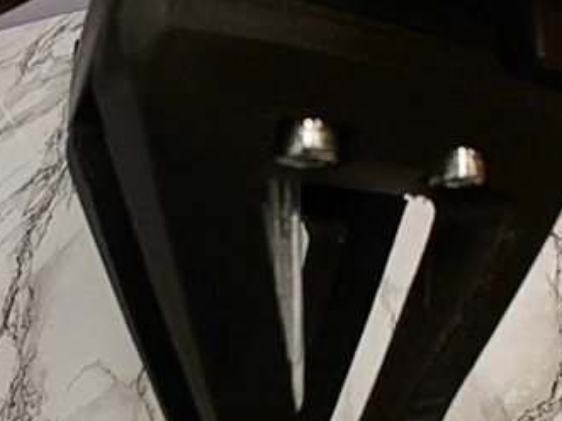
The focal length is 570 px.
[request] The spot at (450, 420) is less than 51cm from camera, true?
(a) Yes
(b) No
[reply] (a)
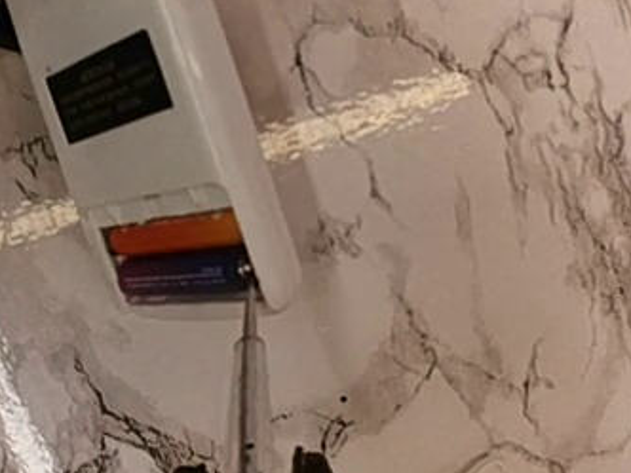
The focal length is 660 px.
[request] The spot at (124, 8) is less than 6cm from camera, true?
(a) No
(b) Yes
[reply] (a)
